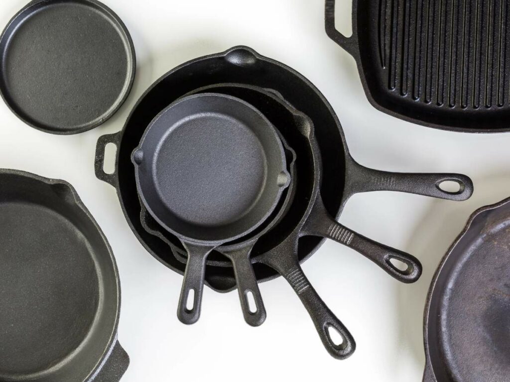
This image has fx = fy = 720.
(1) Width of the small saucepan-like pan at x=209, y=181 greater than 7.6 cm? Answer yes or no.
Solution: yes
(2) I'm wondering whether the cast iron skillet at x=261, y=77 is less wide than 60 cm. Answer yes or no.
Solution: yes
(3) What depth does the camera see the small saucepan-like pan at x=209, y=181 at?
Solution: 90.1 cm
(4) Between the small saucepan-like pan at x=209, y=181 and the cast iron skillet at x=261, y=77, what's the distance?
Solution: 14.8 cm
